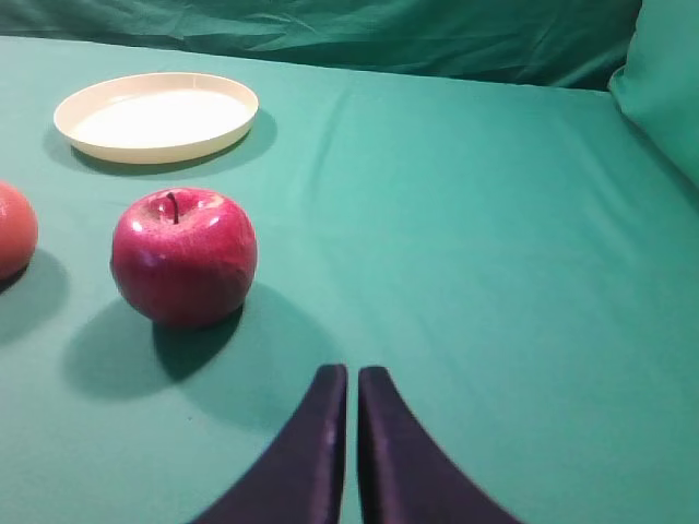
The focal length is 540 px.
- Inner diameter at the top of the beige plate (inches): 7.0 inches
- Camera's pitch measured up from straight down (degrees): 52 deg
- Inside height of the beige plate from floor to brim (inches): 0.8 inches
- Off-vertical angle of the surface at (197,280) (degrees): 16 deg
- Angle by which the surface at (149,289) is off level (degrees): 80 deg
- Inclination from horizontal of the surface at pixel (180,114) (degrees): 1 deg
